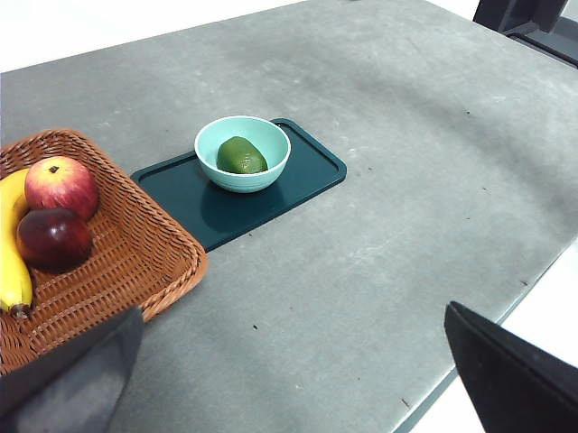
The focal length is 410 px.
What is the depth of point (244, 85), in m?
0.731
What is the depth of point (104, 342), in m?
0.100
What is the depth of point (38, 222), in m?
0.394
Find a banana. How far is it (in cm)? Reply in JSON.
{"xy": [11, 261], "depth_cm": 39.2}
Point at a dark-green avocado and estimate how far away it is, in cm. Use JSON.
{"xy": [240, 156], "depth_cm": 52.9}
